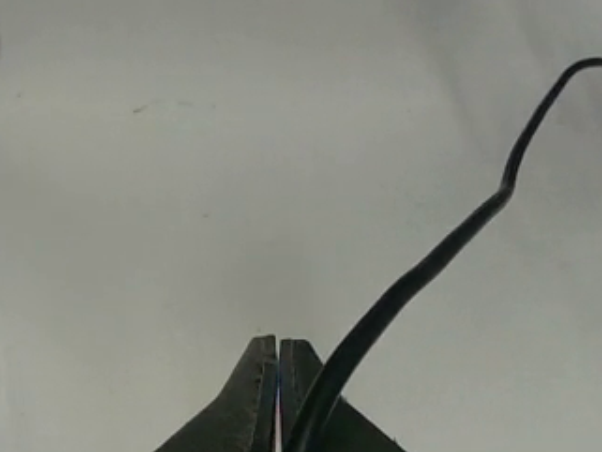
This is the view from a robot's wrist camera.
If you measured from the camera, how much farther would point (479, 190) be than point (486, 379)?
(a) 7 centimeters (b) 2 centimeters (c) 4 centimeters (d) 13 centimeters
(a)
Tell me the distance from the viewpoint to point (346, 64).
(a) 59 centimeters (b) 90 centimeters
(a)
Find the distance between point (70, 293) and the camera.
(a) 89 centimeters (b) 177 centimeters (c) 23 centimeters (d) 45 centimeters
(d)
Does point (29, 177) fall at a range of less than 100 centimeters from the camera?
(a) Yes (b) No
(a)
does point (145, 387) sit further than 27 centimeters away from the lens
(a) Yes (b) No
(a)
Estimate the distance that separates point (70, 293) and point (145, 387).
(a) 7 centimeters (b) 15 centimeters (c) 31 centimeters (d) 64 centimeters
(a)
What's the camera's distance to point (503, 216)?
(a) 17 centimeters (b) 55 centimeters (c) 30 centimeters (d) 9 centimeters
(b)
